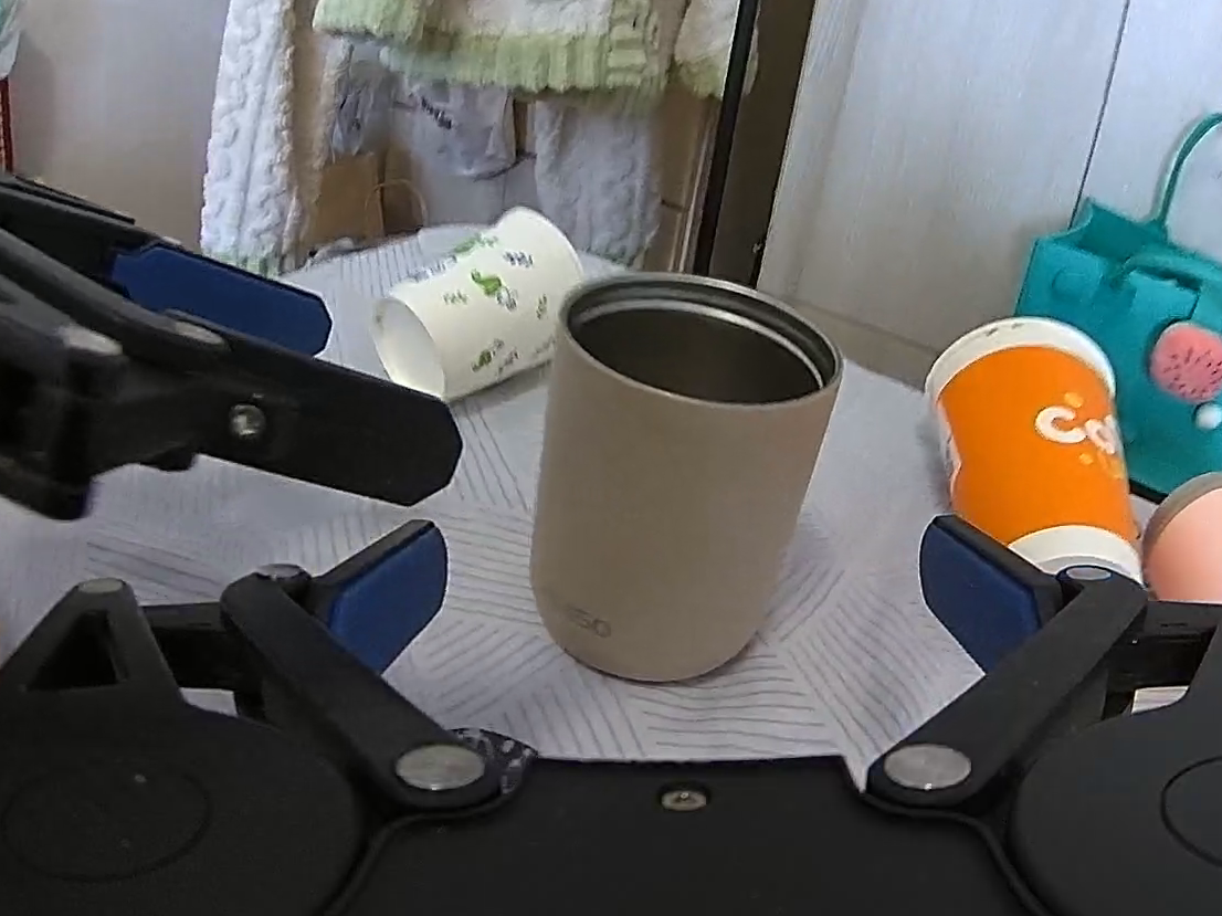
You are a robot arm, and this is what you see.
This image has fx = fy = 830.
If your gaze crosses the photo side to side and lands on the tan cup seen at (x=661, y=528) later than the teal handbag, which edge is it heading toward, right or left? left
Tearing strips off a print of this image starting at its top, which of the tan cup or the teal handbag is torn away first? the teal handbag
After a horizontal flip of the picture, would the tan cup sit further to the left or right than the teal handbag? right
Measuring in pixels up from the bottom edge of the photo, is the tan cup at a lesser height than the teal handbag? yes
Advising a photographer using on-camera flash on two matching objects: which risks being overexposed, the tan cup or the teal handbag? the tan cup
